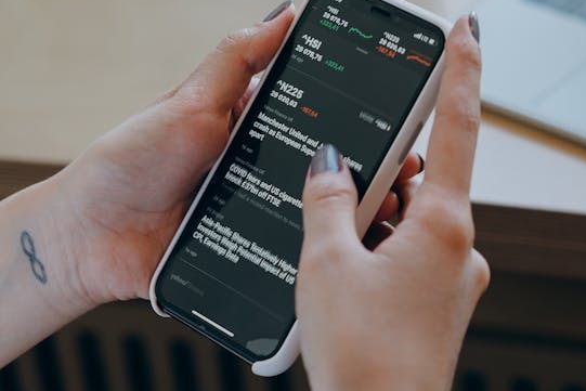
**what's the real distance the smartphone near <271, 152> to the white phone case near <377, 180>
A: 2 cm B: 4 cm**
B

